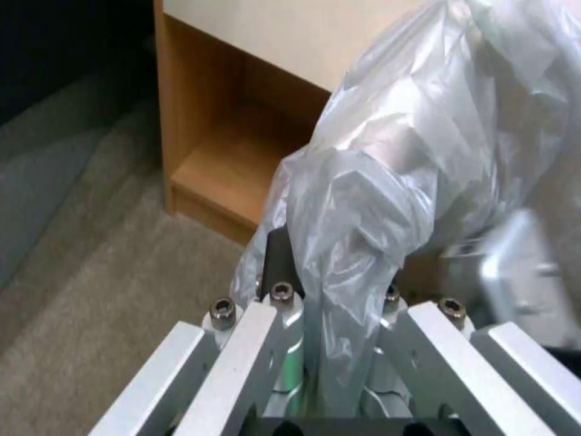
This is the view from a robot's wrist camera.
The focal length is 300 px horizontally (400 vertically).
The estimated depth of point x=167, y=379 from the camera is 0.072 m.
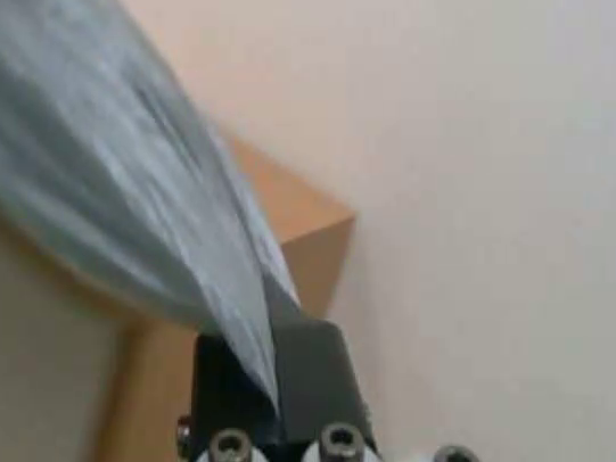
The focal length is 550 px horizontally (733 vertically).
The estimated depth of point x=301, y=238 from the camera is 0.424 m.
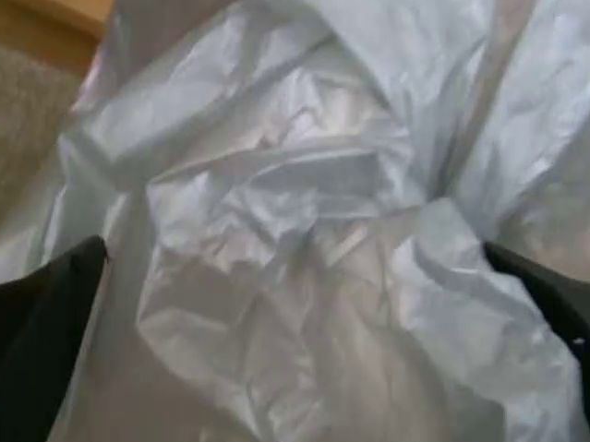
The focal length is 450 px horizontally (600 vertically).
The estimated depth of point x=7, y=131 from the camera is 0.326 m.
